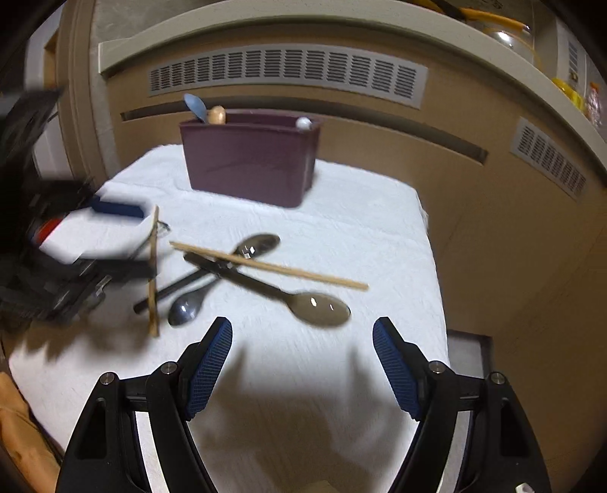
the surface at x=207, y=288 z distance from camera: 196 mm
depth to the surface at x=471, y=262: 452 mm
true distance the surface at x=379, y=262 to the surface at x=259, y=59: 391 mm
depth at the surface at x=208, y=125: 236 mm
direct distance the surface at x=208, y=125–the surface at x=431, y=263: 313 mm
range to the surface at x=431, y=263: 242 mm
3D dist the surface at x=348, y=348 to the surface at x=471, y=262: 468 mm
